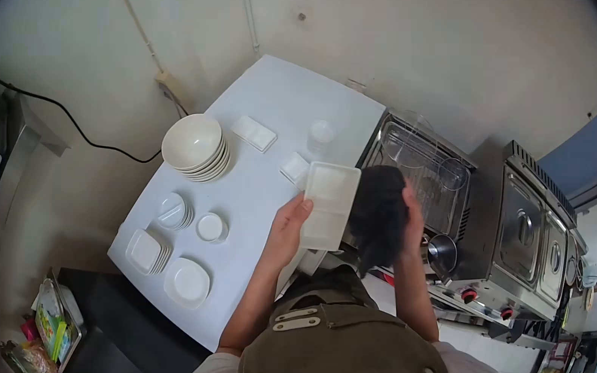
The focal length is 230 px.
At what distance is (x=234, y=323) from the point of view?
332 mm

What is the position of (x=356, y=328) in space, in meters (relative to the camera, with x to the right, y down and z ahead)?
(0.073, 0.175, 0.241)

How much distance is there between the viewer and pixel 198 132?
0.498 metres

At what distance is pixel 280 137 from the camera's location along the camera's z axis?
663 mm

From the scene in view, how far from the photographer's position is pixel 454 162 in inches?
28.42

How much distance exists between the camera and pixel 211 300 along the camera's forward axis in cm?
50.5

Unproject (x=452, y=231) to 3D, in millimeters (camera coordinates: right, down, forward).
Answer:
(527, 149, 651)

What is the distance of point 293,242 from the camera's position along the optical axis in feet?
0.974

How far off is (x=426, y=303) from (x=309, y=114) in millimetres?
617

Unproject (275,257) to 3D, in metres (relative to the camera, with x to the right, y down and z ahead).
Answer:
(-0.031, 0.095, 0.301)

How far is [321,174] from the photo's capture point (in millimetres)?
302

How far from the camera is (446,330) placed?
1190 mm

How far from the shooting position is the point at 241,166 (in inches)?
24.39

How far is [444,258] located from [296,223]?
0.568 meters

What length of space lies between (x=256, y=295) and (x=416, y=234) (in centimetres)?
25.6
